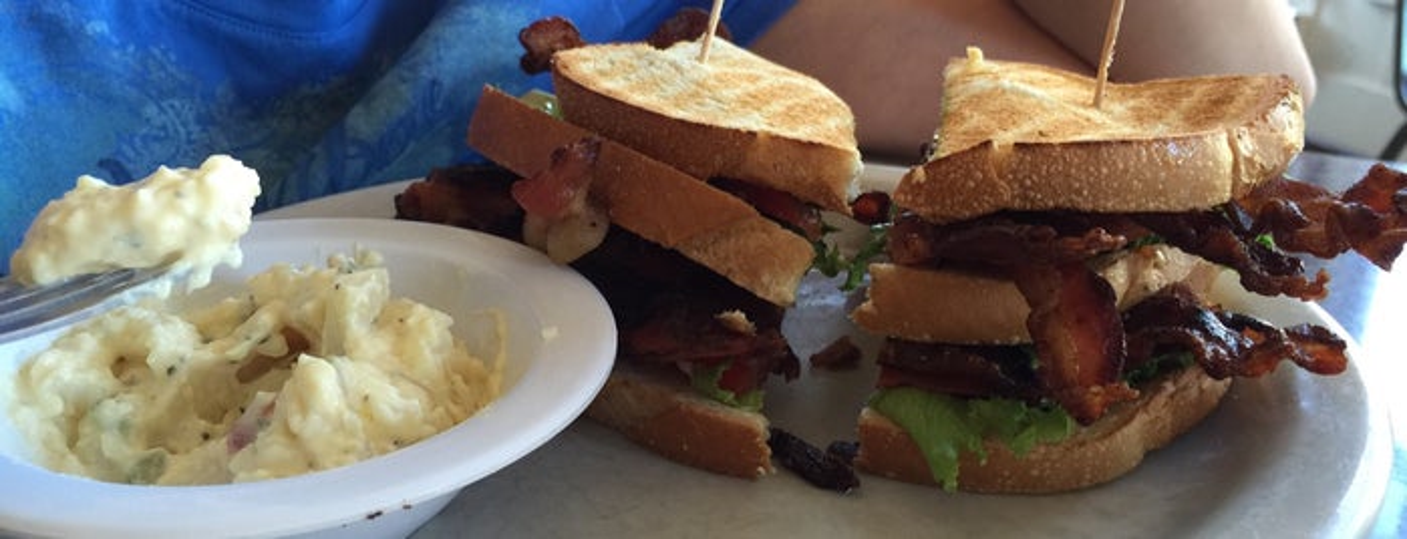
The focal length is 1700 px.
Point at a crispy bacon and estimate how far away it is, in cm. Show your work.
Location: (1140, 346)
Edges: (882, 371), (1333, 334)
Size in pixels = √((1333 - 882)² + (371 - 334)²) = 453 px
True size ≈ 11.2 cm
Distance = focal length × true size / size in pixels = 1700 × 11.2 / 453 = 42.0 cm
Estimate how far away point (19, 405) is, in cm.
37.7
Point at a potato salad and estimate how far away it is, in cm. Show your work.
Location: (252, 383)
Edges: (11, 415), (502, 346)
Size in pixels = √((502 - 11)² + (415 - 346)²) = 496 px
True size ≈ 11.3 cm
Distance = focal length × true size / size in pixels = 1700 × 11.3 / 496 = 38.7 cm
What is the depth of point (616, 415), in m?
0.449
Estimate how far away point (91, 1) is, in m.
0.524
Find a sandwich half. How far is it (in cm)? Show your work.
Location: (667, 224)
Edges: (586, 47), (771, 469)
Size in pixels = √((771 - 586)² + (469 - 47)²) = 461 px
True size ≈ 12.2 cm
Distance = focal length × true size / size in pixels = 1700 × 12.2 / 461 = 45.0 cm
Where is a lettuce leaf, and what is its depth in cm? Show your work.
Location: (969, 425)
Edges: (870, 407), (1073, 431)
Size in pixels = √((1073 - 870)² + (431 - 407)²) = 204 px
True size ≈ 5.0 cm
Distance = focal length × true size / size in pixels = 1700 × 5.0 / 204 = 41.7 cm
